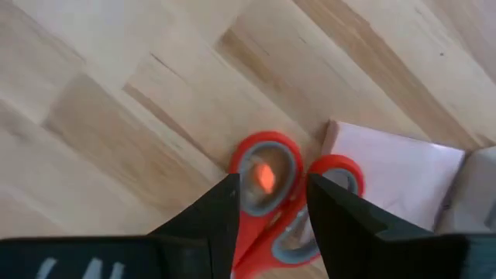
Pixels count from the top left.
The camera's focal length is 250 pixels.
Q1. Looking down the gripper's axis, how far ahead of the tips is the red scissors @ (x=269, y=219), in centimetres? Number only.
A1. 1.4

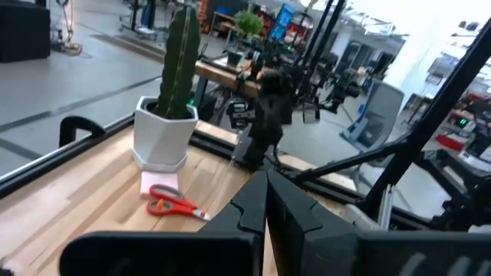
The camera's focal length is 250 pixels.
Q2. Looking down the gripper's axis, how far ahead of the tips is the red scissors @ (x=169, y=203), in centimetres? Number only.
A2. 32.5

